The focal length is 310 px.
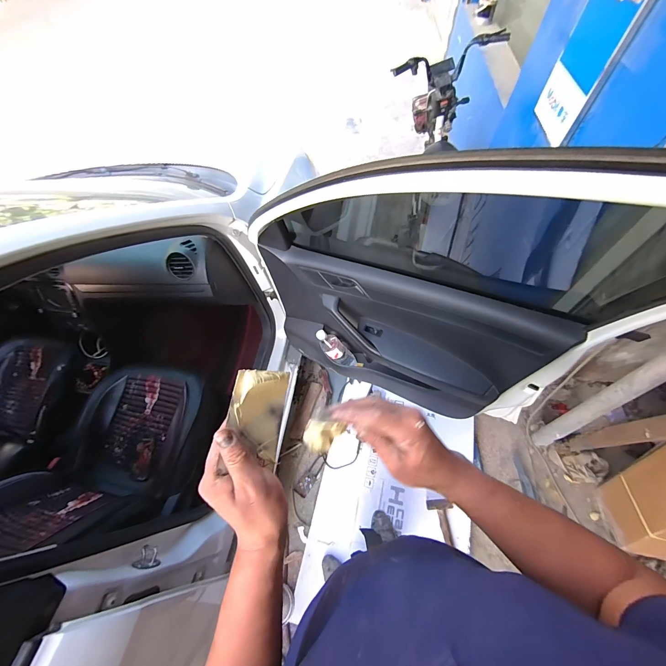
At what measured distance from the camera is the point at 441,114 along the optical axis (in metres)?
2.000

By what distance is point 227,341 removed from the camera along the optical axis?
1509 mm

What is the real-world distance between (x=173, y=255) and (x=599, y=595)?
1136 mm

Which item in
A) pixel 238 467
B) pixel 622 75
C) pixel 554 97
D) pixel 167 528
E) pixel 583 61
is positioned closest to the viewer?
pixel 238 467

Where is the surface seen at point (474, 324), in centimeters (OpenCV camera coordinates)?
(33.9, -2.1, 73.3)

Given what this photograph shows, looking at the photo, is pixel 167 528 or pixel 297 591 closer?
pixel 167 528

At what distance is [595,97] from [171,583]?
2.068 metres

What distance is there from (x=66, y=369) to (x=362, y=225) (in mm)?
1354

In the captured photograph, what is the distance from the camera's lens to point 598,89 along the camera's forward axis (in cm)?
112.0

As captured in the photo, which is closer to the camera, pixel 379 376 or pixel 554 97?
pixel 379 376

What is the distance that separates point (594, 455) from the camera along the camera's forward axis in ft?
4.777

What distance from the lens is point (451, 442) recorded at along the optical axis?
1.546m

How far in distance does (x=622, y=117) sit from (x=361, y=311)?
3.629 ft

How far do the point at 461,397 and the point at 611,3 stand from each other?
1491 millimetres

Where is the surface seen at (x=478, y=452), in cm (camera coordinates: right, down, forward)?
(71.5, 58.5, 150.2)

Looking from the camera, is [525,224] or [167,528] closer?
[167,528]

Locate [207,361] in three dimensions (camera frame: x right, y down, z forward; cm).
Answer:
(-58.9, 13.2, 144.0)

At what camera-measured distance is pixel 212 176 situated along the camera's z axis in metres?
1.164

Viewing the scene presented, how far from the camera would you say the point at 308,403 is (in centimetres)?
163.8

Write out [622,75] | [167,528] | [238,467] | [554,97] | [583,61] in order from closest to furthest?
[238,467], [167,528], [622,75], [583,61], [554,97]

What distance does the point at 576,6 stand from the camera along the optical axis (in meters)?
1.388

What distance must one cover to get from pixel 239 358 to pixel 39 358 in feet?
2.856

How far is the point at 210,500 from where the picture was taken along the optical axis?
31.1cm
